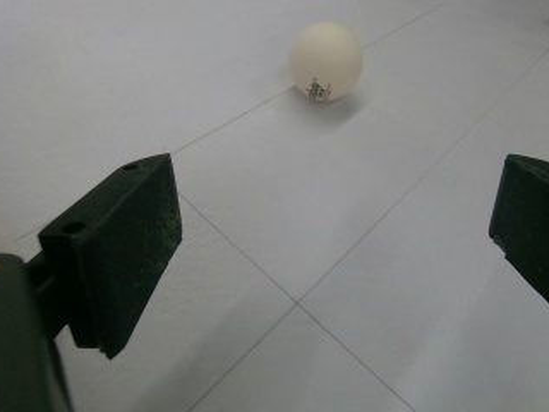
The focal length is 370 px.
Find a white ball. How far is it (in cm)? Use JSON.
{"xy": [326, 55], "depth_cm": 18.3}
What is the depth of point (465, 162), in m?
0.193
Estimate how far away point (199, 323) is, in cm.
12.4
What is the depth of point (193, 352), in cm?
11.8
